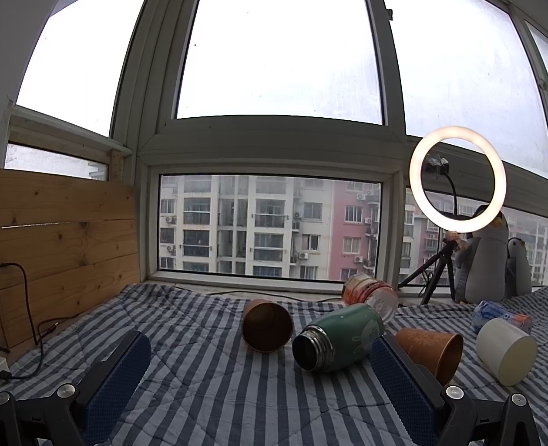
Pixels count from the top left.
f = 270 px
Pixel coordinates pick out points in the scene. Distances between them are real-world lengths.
the spot at pixel 337,285 distance from the spot at pixel 344,228 ... 16.1 centimeters.
depth at the spot at pixel 469,123 ... 69.0 centimeters.
the spot at pixel 344,228 depth value ... 73.4 centimeters.
